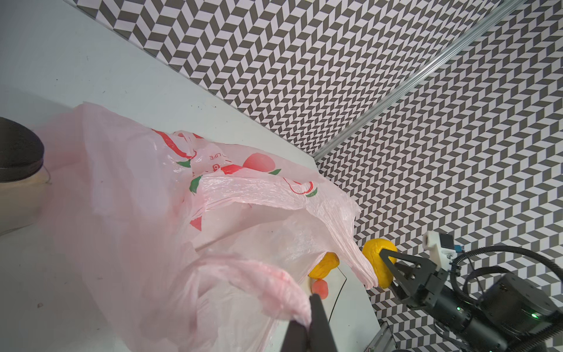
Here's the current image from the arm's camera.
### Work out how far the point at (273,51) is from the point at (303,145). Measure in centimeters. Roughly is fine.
41 cm

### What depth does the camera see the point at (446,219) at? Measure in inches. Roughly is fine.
26 in

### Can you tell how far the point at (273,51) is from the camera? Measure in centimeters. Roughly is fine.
53 cm

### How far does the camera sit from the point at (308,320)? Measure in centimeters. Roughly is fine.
7 cm

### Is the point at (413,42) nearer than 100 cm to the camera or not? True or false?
true

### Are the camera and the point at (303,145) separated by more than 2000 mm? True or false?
false

